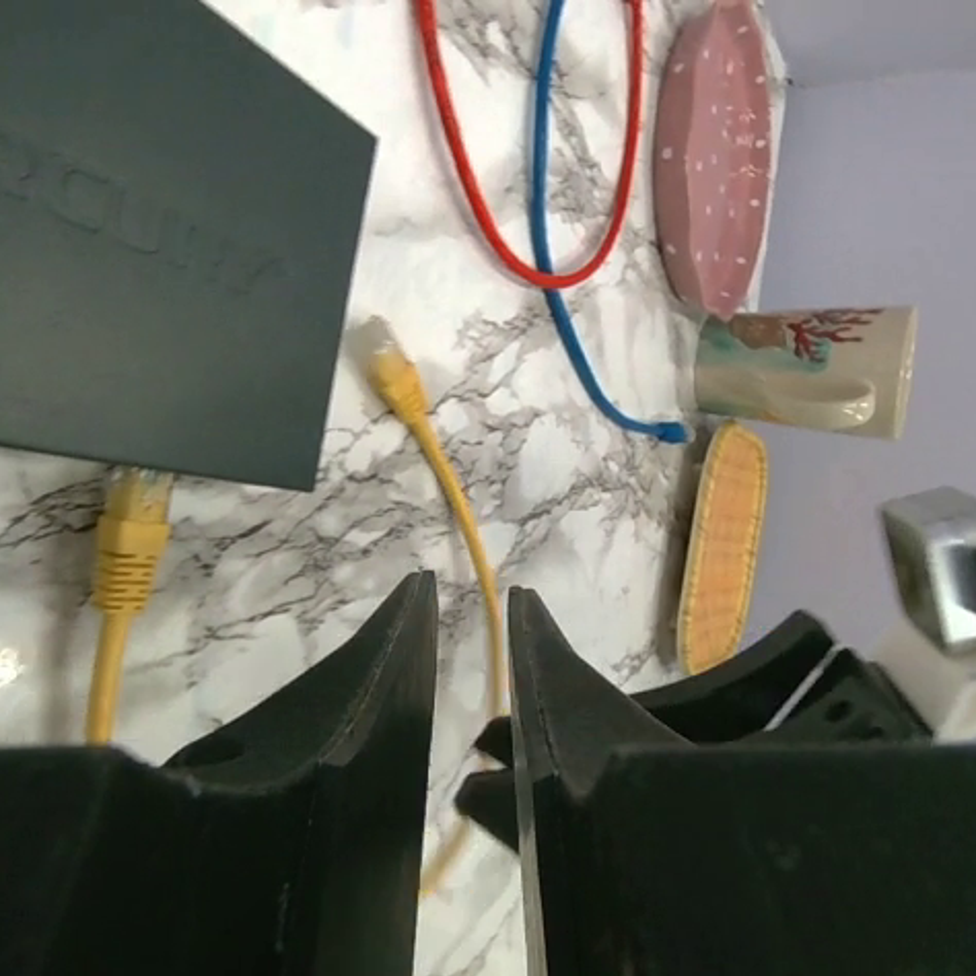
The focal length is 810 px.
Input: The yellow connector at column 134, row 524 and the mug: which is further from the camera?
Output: mug
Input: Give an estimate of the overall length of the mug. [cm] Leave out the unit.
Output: 14.1
